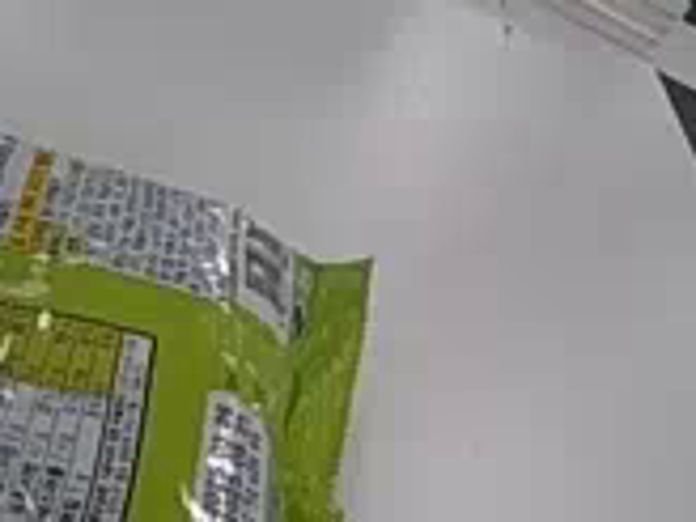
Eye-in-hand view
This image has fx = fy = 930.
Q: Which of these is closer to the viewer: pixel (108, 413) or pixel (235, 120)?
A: Pretty sure it's pixel (108, 413).
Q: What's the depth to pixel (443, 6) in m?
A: It's roughly 0.595 metres from the lens.
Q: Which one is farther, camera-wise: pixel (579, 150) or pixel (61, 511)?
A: Pixel (579, 150).
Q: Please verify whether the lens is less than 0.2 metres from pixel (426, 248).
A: No.
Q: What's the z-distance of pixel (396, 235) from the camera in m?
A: That's 0.400 metres.
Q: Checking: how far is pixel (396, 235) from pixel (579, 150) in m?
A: Just about 0.191 metres.
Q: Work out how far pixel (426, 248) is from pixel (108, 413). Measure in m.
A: Around 0.233 metres.
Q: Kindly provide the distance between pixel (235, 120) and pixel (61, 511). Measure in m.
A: ~0.250 metres
